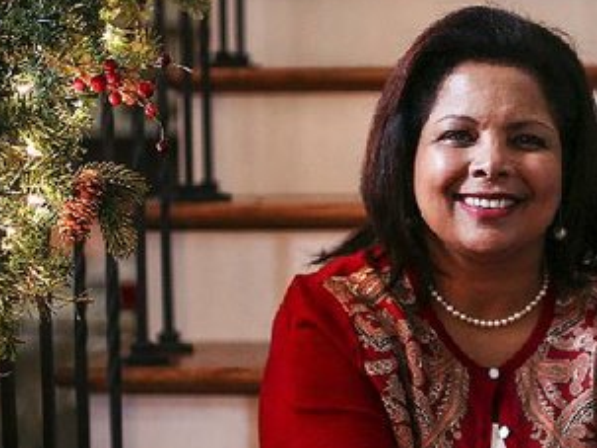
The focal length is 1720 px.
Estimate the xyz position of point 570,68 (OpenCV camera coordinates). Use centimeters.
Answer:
(30, -17, 186)

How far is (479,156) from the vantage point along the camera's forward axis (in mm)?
1787

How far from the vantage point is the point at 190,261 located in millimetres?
2743

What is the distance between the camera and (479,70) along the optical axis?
71.7 inches

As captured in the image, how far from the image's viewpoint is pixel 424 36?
185cm

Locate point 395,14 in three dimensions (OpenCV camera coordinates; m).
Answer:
(0.19, -0.41, 3.40)

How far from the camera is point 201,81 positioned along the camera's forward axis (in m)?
2.99

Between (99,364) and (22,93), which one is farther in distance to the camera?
(99,364)

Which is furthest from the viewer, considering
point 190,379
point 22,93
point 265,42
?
point 265,42

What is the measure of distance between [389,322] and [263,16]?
1.73 m

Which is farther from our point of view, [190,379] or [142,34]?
[190,379]

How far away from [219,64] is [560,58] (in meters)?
1.44

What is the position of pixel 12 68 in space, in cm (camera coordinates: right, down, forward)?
(-27, -15, 169)

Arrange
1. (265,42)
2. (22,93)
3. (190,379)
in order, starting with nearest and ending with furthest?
(22,93), (190,379), (265,42)

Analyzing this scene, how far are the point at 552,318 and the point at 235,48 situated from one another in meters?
1.72

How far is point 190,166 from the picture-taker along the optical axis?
2.83 m

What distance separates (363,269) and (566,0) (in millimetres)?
1615

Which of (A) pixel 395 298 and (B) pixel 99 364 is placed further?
(B) pixel 99 364

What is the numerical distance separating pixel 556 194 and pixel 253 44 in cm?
170

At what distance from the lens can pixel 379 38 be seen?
11.2 ft

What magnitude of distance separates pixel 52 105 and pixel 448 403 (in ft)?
1.63

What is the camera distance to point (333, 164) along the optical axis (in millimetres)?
3136

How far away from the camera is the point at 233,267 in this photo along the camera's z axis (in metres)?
2.73
